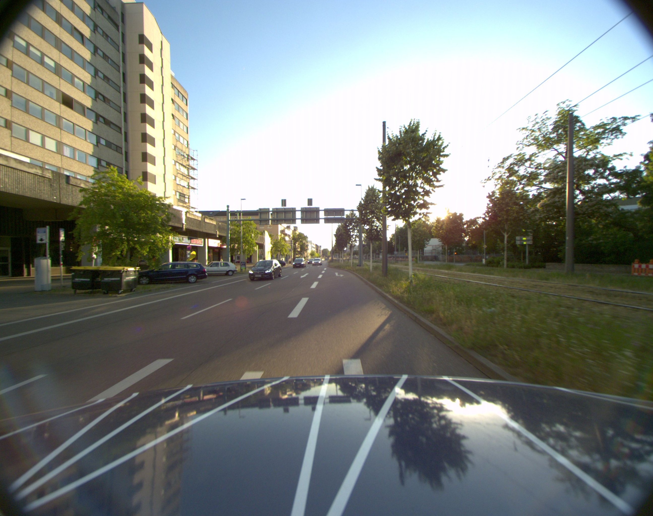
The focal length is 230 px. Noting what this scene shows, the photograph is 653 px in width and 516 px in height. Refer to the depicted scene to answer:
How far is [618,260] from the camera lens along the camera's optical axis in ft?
76.4

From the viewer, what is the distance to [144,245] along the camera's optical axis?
40.4 ft

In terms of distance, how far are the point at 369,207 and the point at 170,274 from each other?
48.9 feet

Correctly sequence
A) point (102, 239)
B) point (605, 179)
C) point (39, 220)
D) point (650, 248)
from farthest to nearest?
1. point (605, 179)
2. point (650, 248)
3. point (39, 220)
4. point (102, 239)

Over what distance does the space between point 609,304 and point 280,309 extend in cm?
980

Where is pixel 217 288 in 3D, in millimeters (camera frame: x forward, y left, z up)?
(14199, 6844, -1718)

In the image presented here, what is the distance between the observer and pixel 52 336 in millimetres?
5558

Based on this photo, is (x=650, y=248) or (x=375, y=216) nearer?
(x=375, y=216)

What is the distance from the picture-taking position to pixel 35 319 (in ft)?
24.6

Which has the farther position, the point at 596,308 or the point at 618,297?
the point at 618,297

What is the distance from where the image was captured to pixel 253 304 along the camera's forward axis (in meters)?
8.61

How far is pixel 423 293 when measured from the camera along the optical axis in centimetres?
780

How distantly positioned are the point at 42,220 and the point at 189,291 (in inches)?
571

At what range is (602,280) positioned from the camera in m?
12.2

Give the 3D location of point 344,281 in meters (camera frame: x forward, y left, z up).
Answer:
(15.62, -1.16, -1.42)

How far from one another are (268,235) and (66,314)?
1987 inches

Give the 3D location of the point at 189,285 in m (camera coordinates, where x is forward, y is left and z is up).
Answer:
(16.23, 9.77, -1.74)

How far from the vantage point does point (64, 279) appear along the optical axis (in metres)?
16.6

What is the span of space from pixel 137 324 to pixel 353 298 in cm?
700

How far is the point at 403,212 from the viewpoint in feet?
31.4

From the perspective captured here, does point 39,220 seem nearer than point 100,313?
No

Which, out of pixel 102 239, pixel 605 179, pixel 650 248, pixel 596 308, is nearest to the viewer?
pixel 596 308

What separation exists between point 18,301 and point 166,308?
23.9ft
